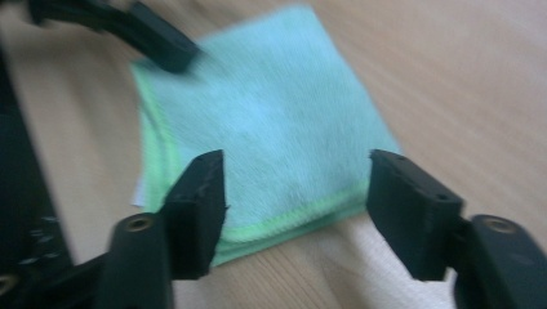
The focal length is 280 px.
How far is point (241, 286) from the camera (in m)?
0.128
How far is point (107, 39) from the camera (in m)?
0.228
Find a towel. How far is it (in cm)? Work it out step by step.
Position in the image: (268, 102)
Edge pixels: (144, 176), (367, 92)
Apparent span = √((367 − 144)² + (176 − 92)²) = 238 px
Actual span ≈ 14.1 cm
Distance = focal length × actual span / apparent span = 280 × 14.1 / 238 = 16.6 cm
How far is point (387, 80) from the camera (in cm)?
17.2
